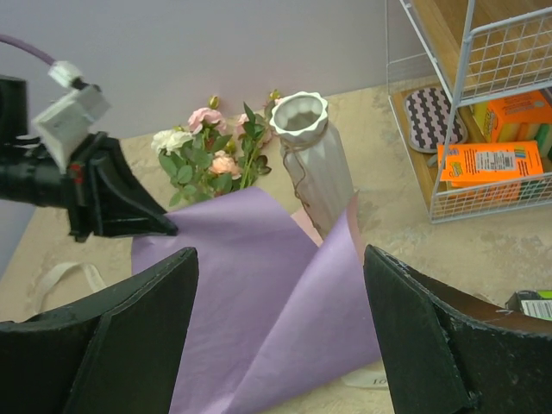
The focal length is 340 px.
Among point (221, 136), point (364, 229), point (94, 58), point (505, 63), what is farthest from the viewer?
point (94, 58)

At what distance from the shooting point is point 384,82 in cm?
70.5

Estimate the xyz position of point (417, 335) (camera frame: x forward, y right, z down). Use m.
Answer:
(0.089, 0.036, 0.033)

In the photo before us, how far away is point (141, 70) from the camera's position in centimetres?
71.6

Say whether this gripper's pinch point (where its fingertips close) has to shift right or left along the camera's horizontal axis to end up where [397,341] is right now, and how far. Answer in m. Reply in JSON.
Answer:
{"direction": "right", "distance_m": 0.037}

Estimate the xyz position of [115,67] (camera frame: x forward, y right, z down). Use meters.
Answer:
(0.716, -0.358, -0.308)

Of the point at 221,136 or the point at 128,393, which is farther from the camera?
the point at 221,136

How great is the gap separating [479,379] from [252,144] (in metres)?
0.655

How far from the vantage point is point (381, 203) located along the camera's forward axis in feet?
1.875

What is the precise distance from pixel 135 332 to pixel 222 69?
704mm

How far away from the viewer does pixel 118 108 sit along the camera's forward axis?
0.810m

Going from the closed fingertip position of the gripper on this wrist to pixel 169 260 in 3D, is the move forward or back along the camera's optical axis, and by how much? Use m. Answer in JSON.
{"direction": "back", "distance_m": 0.026}

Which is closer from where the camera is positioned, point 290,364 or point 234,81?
point 290,364

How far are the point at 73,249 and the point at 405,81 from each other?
2.599ft

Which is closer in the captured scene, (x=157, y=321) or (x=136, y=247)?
(x=157, y=321)

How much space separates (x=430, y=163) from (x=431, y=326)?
0.529m

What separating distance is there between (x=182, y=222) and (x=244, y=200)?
0.077 m

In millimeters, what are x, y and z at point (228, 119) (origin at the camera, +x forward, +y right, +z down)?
(802, -128, -220)

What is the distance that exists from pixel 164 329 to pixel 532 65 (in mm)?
381

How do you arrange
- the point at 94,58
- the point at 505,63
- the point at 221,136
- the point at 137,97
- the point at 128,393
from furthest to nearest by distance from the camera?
the point at 137,97, the point at 94,58, the point at 221,136, the point at 505,63, the point at 128,393

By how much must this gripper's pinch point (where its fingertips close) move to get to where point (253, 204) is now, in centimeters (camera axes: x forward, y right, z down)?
(25.2, -3.4, -2.7)

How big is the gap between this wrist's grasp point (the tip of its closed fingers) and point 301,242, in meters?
0.265

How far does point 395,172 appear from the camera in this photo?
593 mm

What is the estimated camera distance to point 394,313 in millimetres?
107

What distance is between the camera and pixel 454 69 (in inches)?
13.13

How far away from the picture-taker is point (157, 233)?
15.30 inches

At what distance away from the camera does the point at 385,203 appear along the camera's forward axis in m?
0.569
